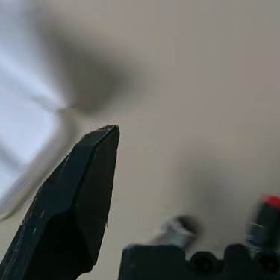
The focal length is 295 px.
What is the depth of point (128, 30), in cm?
23.8
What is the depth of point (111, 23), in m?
0.242
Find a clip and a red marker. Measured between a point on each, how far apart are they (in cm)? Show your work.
Clip: pixel (174, 232), depth ≈ 17.7 cm
Red marker: pixel (267, 217), depth ≈ 17.1 cm
Difference in the image plane ≈ 5.6 cm
Depth difference = 17.7 - 17.1 = 0.6 cm
Straight-line distance = √(difference in the image plane² + depth difference²) = √(5.6² + 0.6²) = 5.6 cm
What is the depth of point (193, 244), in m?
0.179
